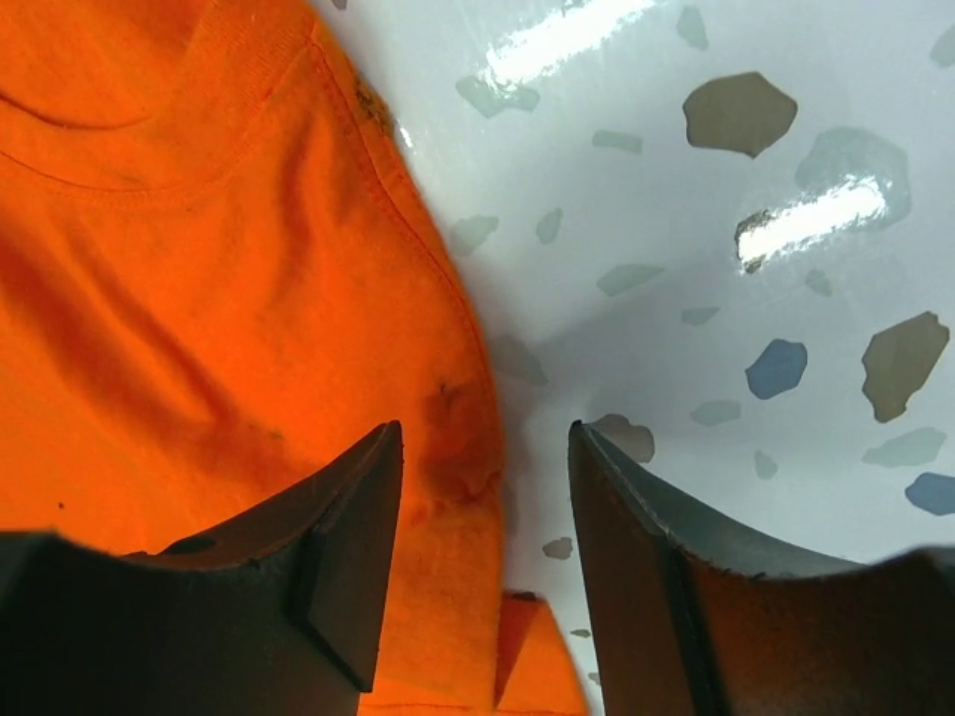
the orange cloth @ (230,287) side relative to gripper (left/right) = left
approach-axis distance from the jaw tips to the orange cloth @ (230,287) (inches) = 1.5
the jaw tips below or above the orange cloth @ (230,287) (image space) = below
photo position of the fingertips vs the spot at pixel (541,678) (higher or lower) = higher
